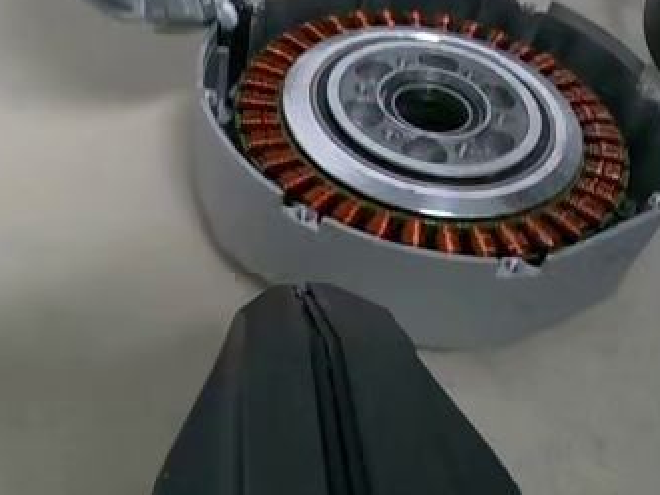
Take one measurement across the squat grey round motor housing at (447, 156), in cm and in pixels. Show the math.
Actual size ≈ 8.9 cm
Edge pixels: (204, 54), (649, 241)
Size in the image = √((649 - 204)² + (241 - 54)²) = 483 px
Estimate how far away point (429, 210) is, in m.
0.14
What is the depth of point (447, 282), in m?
0.12
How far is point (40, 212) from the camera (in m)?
0.16
